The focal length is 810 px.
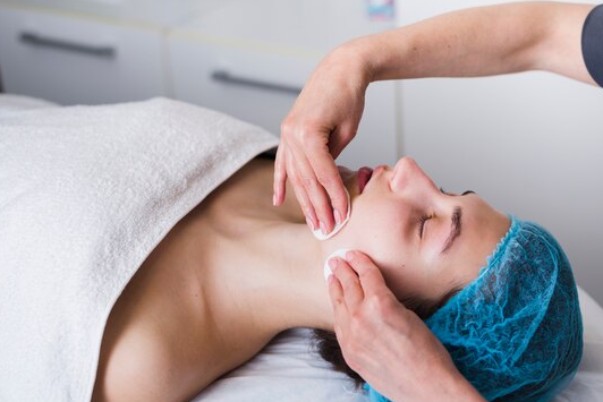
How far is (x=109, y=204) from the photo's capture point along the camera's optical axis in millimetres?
1212

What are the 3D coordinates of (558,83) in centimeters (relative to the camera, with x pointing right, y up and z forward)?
(55, 25, 175)

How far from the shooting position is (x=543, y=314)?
111 cm

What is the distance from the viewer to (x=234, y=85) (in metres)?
2.11

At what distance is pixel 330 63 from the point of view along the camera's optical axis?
48.3 inches

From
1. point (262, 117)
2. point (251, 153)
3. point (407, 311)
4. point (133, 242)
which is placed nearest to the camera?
point (407, 311)

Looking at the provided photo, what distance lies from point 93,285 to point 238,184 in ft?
1.29

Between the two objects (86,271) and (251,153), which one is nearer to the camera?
(86,271)

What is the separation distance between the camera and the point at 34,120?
1.41 metres

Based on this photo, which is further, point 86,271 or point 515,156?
point 515,156

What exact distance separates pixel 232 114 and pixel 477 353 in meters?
1.21

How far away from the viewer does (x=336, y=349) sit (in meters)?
1.27

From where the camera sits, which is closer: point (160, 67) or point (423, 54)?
point (423, 54)

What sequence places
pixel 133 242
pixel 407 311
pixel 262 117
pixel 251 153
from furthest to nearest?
1. pixel 262 117
2. pixel 251 153
3. pixel 133 242
4. pixel 407 311

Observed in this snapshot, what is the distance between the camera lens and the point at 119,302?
1165 millimetres

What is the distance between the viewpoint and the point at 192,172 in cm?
134

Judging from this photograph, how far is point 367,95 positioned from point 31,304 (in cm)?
106

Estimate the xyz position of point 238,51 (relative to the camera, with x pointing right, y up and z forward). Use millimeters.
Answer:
(-159, 378, 2041)

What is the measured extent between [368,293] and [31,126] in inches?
27.2

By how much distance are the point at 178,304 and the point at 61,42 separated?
4.43 feet

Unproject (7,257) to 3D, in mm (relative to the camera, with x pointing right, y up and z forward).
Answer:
(-421, -81, 1153)

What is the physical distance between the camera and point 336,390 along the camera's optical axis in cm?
126

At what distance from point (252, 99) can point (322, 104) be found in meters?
0.97
